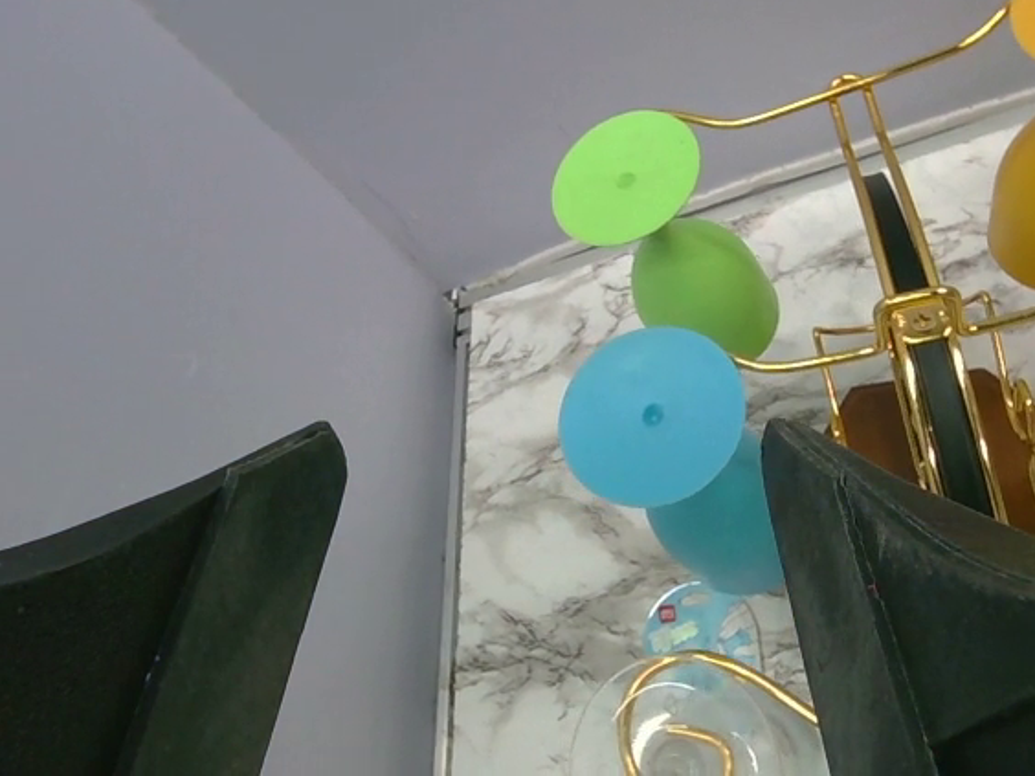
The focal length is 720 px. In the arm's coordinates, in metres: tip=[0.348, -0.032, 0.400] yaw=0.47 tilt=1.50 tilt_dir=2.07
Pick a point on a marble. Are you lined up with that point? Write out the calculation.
Marble: pixel (566, 569)
Going straight down, the gripper lands at: (825, 709)
Gap right in the picture ≈ -0.175 m
Gap up in the picture ≈ 0.112 m
Picture right, in the arm's axes = (cos(yaw), sin(yaw)) = (cos(0.47), sin(0.47)) = (0.892, 0.453)
Picture up, in the arm's axes = (-sin(yaw), cos(yaw)) = (-0.453, 0.892)
Move = gap right * picture right + gap up * picture up = -0.175 * (0.892, 0.453) + 0.112 * (-0.453, 0.892) = (-0.207, 0.021) m
Goal = tip + move = (0.348, -0.032) + (-0.207, 0.021) = (0.141, -0.011) m
Length of the move = sqrt((-0.207)^2 + 0.021^2) = 0.208 m
Lined up (within 0.02 m)? 0.208 >= 0.02, so no
